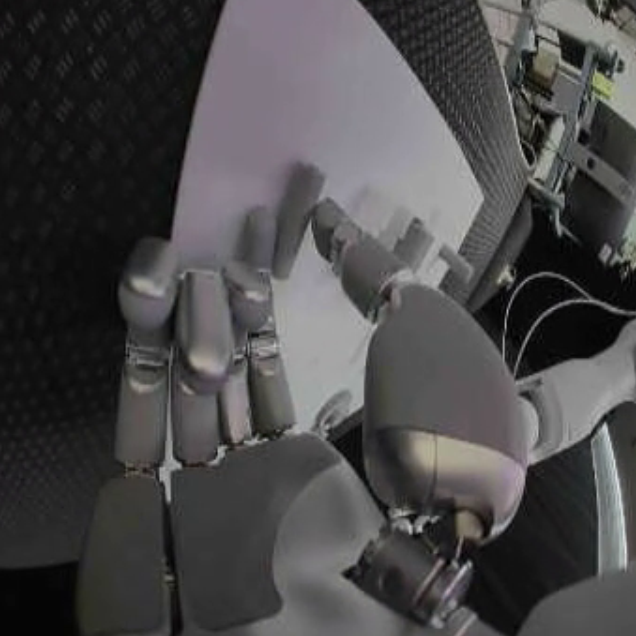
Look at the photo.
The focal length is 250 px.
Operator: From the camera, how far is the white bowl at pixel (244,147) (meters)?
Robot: Not in this picture.
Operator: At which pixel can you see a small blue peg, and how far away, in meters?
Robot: Not visible.
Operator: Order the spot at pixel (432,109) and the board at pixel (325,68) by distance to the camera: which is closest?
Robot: The board at pixel (325,68).
